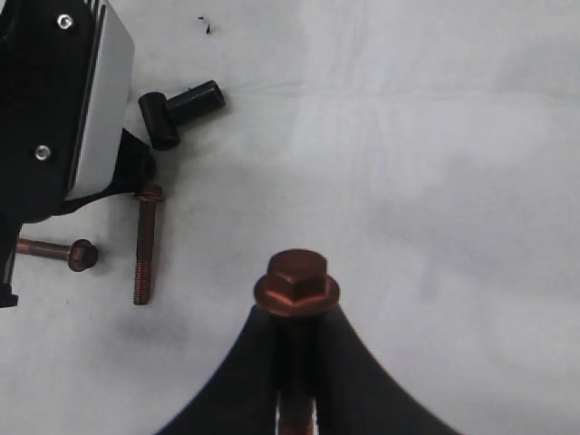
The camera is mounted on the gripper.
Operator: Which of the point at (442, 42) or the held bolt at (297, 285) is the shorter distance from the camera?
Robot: held bolt at (297, 285)
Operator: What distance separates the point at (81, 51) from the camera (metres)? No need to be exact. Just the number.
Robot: 0.15
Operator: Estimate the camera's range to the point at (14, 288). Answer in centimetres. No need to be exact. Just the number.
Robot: 30
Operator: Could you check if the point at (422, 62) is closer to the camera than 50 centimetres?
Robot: Yep.
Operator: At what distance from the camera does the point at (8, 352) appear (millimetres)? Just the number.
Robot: 293
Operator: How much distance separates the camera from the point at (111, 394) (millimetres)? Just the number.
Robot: 276
